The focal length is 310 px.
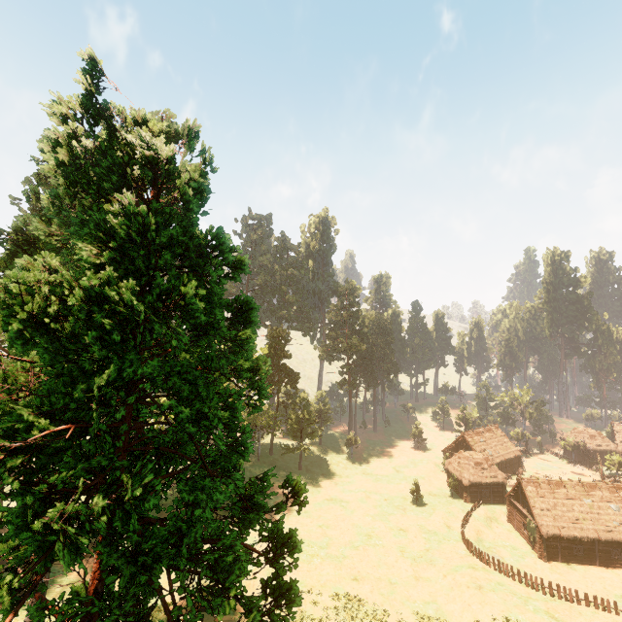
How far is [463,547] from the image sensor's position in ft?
121

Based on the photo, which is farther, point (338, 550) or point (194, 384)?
point (338, 550)

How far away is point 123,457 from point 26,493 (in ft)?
12.4

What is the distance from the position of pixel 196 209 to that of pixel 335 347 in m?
63.5

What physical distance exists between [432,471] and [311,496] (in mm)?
24783

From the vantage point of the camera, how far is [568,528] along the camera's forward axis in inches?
1463

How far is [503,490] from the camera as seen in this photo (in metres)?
48.5

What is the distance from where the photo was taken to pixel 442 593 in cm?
2988

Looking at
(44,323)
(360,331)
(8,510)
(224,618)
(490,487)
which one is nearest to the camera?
(8,510)

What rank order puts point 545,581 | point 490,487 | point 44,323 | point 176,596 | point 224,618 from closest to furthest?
point 44,323, point 224,618, point 176,596, point 545,581, point 490,487

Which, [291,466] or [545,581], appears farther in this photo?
[291,466]

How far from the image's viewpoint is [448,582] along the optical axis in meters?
30.9

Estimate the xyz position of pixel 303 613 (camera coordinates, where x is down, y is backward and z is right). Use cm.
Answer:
(2622, -2694, -63)

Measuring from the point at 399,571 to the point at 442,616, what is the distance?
19.6ft

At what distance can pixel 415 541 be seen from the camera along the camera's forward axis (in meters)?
38.3

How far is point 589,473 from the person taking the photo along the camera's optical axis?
6000 centimetres

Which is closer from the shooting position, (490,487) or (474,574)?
(474,574)

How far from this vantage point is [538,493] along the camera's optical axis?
40094mm

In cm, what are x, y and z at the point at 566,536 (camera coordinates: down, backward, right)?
(2666, -3669, 3010)

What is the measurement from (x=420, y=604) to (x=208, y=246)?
3741cm

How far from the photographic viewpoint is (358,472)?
191ft

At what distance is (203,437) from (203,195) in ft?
26.8

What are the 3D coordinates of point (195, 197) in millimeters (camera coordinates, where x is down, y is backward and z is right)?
(-3160, -8680, -3214)
